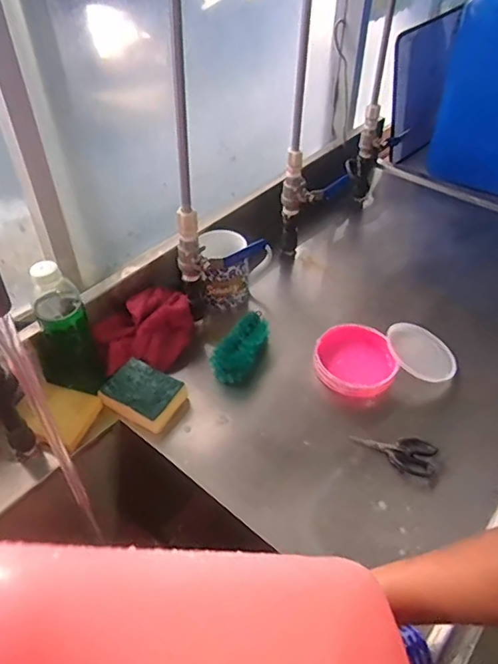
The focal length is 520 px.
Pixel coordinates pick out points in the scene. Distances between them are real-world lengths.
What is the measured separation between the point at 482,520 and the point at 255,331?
0.386m

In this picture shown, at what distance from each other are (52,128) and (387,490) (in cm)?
63.4

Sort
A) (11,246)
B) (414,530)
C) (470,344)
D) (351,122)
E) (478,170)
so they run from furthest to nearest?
(478,170) → (351,122) → (470,344) → (11,246) → (414,530)

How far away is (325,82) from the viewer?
1082mm

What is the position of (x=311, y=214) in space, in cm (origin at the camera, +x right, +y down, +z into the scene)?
(14.1, -26.3, 115.3)

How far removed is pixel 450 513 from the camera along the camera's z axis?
0.610 meters

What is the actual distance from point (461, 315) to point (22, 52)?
728 mm

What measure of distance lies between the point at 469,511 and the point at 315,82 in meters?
0.899

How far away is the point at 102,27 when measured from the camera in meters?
1.901

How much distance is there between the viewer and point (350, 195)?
3.563ft

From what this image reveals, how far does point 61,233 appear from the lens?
0.738 metres

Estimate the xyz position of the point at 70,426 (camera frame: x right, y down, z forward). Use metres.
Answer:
(-0.232, 0.124, 0.673)

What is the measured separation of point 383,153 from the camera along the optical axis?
1213 mm

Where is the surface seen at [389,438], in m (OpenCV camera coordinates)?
(0.191, 0.144, 0.699)

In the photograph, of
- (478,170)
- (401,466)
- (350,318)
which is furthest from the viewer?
(478,170)

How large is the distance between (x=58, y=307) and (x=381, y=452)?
445 millimetres

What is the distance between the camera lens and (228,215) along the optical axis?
90.2 centimetres

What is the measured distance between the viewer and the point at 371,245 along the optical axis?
43.31 inches

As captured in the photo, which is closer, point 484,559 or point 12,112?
point 484,559

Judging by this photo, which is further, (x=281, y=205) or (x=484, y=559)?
(x=281, y=205)

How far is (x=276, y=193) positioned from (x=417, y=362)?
0.367 meters

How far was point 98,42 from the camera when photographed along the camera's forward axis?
195.2 centimetres

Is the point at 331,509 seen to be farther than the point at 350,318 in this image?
No
